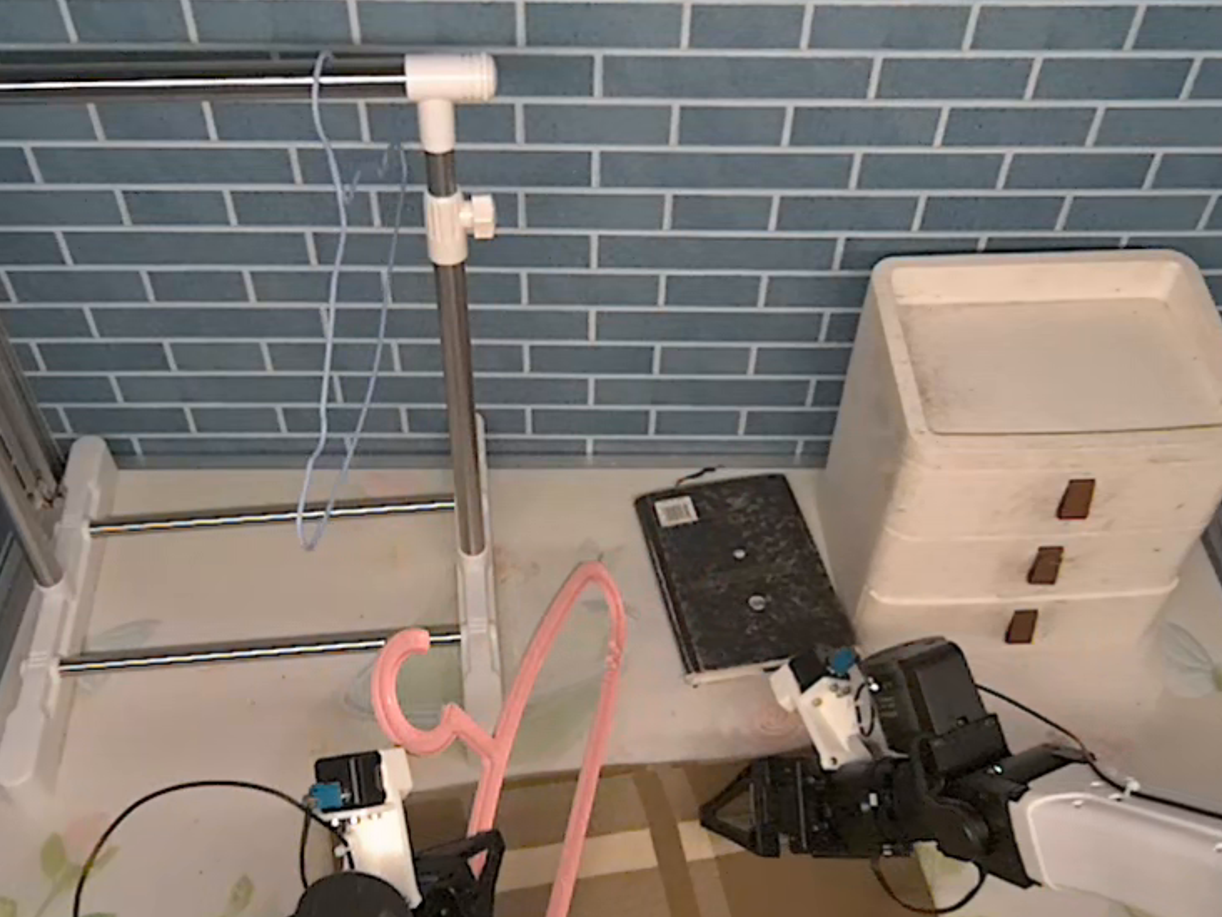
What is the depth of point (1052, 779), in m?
0.68
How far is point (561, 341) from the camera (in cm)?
116.3
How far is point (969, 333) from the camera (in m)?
0.99
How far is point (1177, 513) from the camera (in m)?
0.97
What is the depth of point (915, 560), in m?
1.00
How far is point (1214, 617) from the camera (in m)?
1.13
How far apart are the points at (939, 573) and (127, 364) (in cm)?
77.4
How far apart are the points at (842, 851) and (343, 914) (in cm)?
36.5
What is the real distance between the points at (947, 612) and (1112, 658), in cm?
16.8
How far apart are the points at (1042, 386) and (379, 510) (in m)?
0.61
